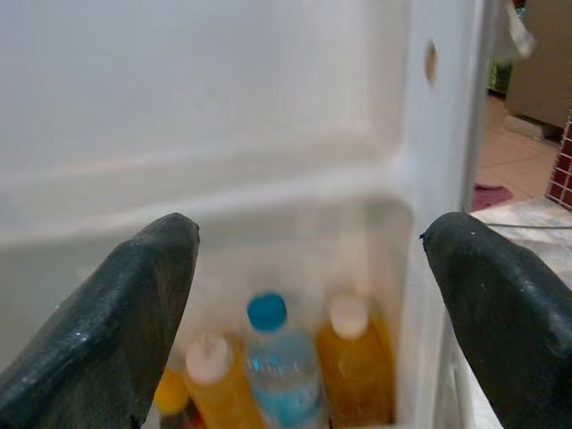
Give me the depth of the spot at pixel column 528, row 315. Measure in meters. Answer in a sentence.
From the viewpoint of this photo, the spot at pixel column 528, row 315 is 0.062 meters away.

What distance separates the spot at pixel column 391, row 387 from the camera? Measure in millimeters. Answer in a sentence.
Seen from the camera, the spot at pixel column 391, row 387 lies at a depth of 305 millimeters.

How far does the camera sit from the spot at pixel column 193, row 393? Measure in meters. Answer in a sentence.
The spot at pixel column 193, row 393 sits 0.295 meters from the camera.

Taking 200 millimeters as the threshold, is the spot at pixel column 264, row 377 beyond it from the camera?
Yes.

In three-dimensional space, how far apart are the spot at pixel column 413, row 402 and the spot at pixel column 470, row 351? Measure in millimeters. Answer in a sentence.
The actual distance between the spot at pixel column 413, row 402 and the spot at pixel column 470, row 351 is close to 230 millimeters.

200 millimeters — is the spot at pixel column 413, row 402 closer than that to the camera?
No.

